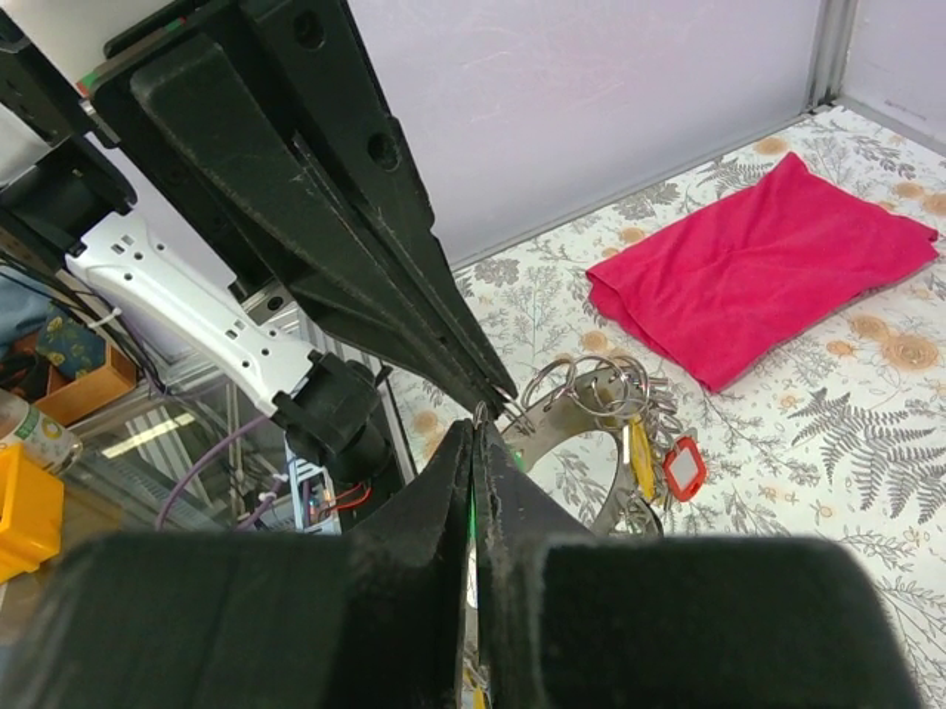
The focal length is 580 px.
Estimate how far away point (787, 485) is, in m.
0.48
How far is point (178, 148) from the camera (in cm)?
13.2
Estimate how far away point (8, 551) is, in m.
0.59
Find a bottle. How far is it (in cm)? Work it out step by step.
Pixel: (50, 443)
Opposite edges: (23, 451), (45, 413)
Size in pixels = √((45 - 23)² + (451 - 413)²) = 44 px
Physical size ≈ 4.8 cm
Depth = focal length × physical size / size in pixels = 580 × 4.8 / 44 = 63.3 cm
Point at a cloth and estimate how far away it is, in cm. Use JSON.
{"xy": [747, 272], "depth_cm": 61.2}
